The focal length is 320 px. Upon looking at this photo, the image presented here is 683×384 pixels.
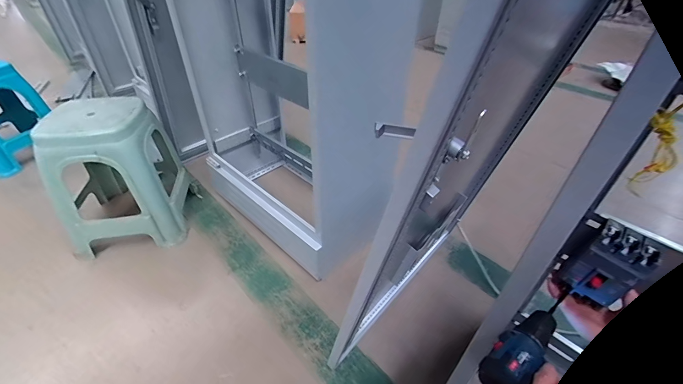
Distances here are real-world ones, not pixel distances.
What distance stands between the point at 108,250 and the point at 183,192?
12.70 inches

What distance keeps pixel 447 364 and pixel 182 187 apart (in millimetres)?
1132

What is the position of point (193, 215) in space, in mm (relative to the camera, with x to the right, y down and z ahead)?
(-613, 97, 1331)

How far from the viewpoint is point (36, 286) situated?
1058 mm

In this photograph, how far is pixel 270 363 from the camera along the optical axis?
90.3cm

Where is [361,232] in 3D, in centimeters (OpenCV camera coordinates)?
(6.3, 12.7, 102.1)

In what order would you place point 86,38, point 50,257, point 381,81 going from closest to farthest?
1. point 381,81
2. point 50,257
3. point 86,38

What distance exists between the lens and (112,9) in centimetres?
167.5

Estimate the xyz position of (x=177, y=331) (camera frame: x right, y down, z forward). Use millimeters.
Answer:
(-485, 412, 957)

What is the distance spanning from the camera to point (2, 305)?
100.0 centimetres

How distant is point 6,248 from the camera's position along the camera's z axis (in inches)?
45.10

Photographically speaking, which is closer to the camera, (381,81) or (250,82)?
(381,81)

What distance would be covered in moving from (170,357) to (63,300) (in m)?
0.435

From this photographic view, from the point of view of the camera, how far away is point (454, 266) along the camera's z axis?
1.191 metres

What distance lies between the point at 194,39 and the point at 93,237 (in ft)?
2.505

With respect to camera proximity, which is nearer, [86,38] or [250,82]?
[250,82]

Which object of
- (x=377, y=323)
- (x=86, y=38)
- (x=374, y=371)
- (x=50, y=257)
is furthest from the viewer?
(x=86, y=38)

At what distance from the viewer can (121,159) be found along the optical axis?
39.40 inches

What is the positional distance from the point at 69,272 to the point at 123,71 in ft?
4.364

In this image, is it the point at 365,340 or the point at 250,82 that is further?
the point at 250,82

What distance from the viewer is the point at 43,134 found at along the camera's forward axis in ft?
3.108

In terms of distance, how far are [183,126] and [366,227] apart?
0.981 meters

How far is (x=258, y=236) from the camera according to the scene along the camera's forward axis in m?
1.248
